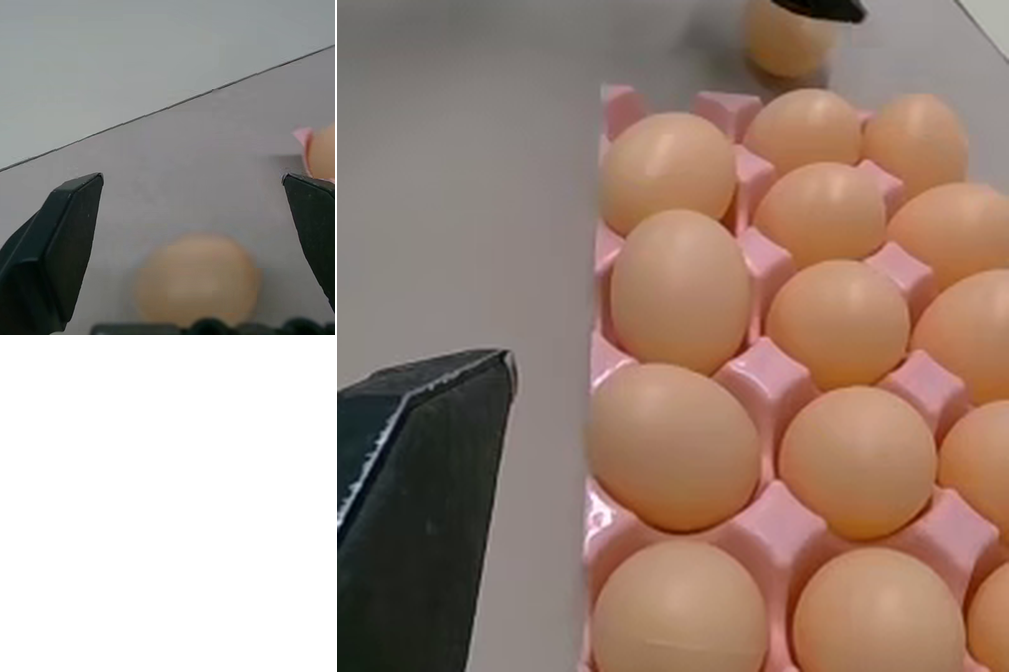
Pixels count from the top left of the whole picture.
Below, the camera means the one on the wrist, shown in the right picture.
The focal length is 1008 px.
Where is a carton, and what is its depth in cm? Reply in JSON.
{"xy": [776, 531], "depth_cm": 23.8}
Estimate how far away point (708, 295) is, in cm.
27.2
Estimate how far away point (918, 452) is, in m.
0.247
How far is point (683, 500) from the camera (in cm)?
23.8
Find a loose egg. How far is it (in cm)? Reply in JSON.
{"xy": [787, 36], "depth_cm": 40.9}
